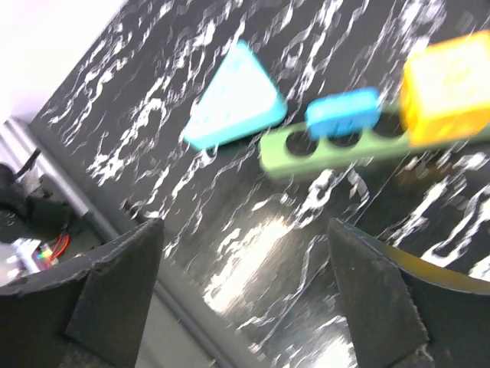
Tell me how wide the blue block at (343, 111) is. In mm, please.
About 66 mm.
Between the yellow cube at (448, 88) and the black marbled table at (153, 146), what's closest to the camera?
I'd say the yellow cube.
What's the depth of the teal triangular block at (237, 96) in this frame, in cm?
The camera is 36.8 cm from the teal triangular block at (237, 96).
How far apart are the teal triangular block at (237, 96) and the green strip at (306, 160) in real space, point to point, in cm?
Somewhere around 12.0 cm.
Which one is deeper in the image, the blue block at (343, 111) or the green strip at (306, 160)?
The green strip, by depth.
